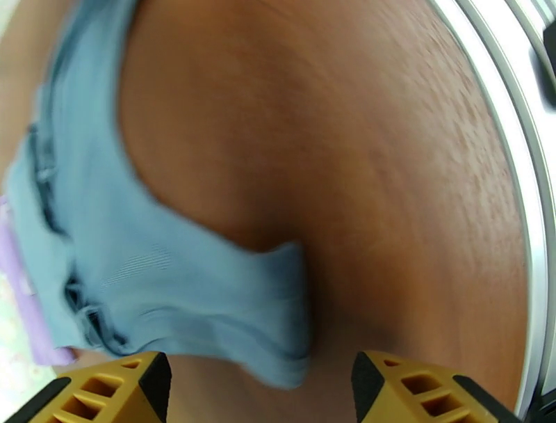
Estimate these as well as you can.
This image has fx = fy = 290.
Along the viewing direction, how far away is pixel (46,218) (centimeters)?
Maybe 22 cm.
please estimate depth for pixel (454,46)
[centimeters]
Looks like 8 cm.
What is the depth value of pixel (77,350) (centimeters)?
The depth is 27 cm.
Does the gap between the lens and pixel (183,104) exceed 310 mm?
no
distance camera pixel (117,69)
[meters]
Maybe 0.15 m.
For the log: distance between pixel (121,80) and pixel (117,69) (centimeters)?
Approximately 1 cm.
